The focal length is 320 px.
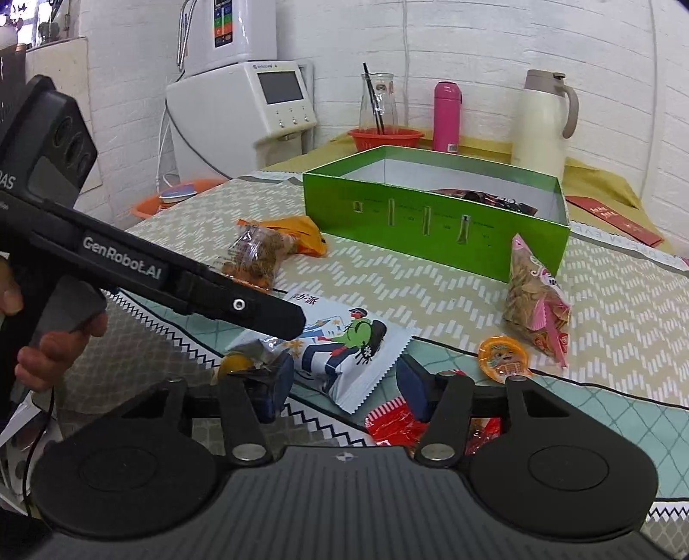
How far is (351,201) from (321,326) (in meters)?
0.170

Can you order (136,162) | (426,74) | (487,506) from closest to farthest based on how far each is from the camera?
(487,506) → (426,74) → (136,162)

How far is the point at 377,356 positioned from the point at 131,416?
139 mm

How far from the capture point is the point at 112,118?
74.1cm

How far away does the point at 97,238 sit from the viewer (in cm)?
8.5

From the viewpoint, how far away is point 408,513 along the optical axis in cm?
4.0

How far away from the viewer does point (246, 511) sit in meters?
0.040

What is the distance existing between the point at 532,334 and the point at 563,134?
1.777 ft

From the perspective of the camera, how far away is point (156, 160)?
0.950 m

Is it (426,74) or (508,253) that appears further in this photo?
(426,74)

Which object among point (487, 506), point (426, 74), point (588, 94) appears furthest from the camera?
point (426, 74)

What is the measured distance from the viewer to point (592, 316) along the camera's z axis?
0.222 metres

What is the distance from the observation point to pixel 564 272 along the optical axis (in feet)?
0.936

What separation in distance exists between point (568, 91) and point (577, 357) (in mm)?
567

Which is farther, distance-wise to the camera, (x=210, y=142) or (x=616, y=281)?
(x=210, y=142)

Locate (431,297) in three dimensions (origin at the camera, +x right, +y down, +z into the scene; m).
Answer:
(0.071, 0.015, 0.261)

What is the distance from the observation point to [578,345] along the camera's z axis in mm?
199

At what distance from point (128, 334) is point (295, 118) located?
76.2 centimetres

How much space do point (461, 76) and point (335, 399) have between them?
80.5 cm

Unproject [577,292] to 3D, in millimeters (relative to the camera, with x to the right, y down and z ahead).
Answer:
(225, 12, 254)

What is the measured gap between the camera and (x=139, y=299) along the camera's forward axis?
27.2cm

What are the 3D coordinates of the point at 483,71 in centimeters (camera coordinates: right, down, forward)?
(33.8, -51.3, 61.4)
